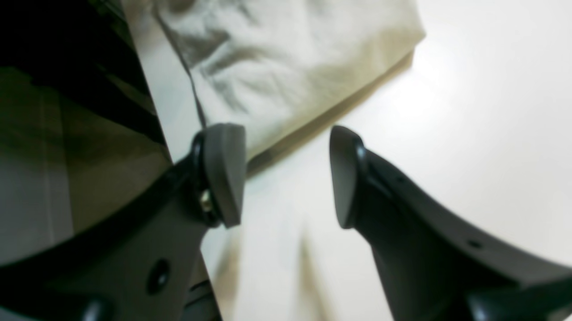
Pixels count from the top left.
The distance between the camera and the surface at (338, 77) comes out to 18.8 cm.
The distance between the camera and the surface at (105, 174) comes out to 129.2 cm.
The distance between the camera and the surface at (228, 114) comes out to 20.7 cm.
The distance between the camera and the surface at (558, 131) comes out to 14.4 cm.
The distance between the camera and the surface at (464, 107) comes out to 16.0 cm.
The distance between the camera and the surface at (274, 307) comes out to 16.4 cm.
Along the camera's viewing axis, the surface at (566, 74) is 14.9 cm out.
